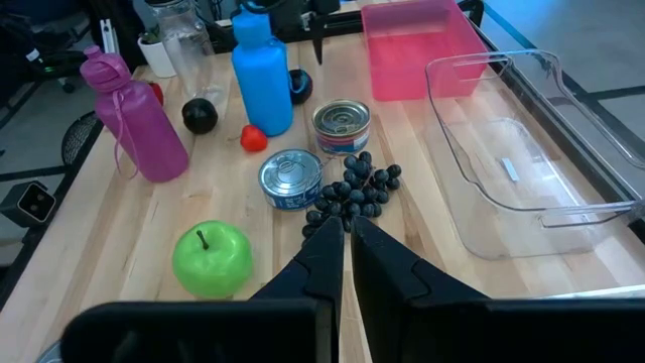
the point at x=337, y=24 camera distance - 74cm.
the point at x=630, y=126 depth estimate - 165cm.
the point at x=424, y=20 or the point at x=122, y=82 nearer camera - The point at x=122, y=82.
